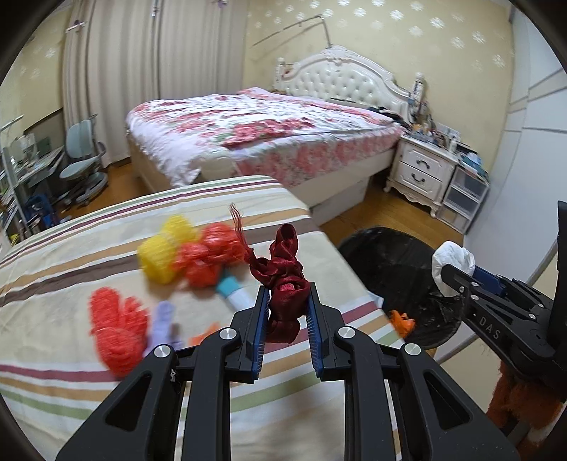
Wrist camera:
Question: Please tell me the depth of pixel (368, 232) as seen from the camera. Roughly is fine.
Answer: 0.42 meters

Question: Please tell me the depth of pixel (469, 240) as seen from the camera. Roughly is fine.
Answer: 1.23 meters

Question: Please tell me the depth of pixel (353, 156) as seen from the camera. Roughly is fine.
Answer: 1.10 meters

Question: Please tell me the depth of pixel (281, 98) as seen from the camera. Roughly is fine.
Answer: 1.82 meters

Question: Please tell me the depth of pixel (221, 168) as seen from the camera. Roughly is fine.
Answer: 0.52 meters

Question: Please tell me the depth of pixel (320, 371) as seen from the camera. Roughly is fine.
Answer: 0.07 meters

